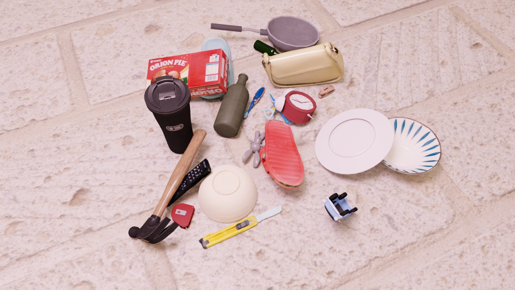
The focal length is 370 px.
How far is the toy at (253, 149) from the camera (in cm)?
100.2
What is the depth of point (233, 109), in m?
1.023
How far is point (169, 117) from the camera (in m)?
0.881
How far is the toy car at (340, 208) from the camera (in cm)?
85.5
